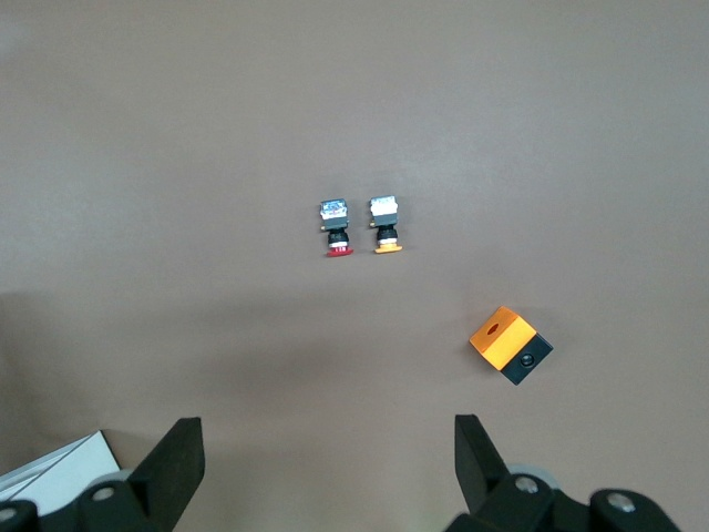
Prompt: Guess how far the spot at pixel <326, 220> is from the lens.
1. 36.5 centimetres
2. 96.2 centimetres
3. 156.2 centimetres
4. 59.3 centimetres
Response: 4

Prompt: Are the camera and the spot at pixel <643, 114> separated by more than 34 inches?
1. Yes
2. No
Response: 2

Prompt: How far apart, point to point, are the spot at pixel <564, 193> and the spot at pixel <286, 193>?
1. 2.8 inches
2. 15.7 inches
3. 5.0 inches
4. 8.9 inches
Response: 2

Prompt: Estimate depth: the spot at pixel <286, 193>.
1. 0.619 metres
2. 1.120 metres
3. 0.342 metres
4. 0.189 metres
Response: 1

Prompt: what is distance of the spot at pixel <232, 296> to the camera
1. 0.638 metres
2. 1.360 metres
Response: 1

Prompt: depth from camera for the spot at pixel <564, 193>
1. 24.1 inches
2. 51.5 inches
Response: 1

